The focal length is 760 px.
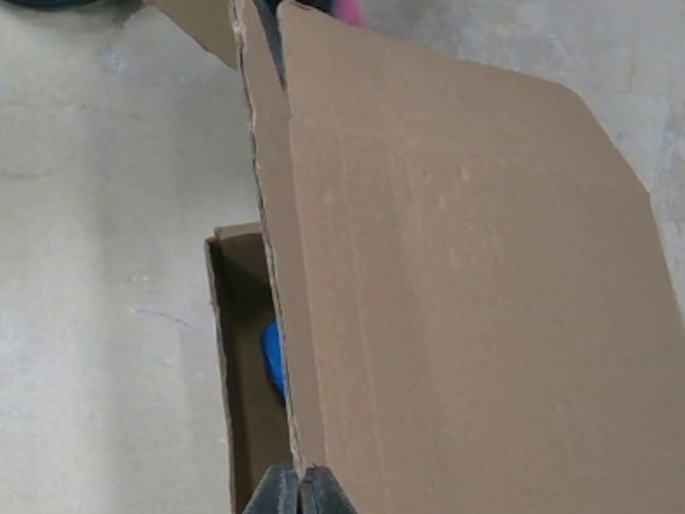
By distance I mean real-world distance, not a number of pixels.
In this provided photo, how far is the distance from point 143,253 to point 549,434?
21.8cm

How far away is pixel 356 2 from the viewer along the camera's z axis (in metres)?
0.423

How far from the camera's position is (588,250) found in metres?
0.288

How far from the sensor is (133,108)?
0.399m

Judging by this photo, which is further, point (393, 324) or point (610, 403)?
point (610, 403)

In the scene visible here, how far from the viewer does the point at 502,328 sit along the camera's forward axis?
247 mm

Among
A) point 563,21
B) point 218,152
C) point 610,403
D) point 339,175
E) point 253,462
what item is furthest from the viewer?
point 563,21

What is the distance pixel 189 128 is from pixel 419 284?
0.682 ft

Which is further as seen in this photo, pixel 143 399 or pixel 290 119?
pixel 143 399

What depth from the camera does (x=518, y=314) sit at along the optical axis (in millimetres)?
253

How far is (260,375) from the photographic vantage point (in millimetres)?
353

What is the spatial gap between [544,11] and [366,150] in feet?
0.791

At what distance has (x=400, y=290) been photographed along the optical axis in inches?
8.92

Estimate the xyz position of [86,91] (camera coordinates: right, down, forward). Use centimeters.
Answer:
(-13.5, -8.6, 40.1)

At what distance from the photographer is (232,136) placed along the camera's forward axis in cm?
39.7

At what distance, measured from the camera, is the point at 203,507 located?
1.087 ft

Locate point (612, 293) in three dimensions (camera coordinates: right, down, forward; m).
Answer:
(0.100, 0.014, 0.286)

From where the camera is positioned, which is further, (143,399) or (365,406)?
(143,399)

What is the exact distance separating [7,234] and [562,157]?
0.860 ft

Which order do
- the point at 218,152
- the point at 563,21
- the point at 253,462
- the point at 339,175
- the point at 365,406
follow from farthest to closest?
the point at 563,21 → the point at 218,152 → the point at 253,462 → the point at 339,175 → the point at 365,406

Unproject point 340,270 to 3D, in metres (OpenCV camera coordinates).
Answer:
(-0.001, 0.004, 0.213)

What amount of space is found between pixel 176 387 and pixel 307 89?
0.173m

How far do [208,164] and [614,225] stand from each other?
0.651 feet
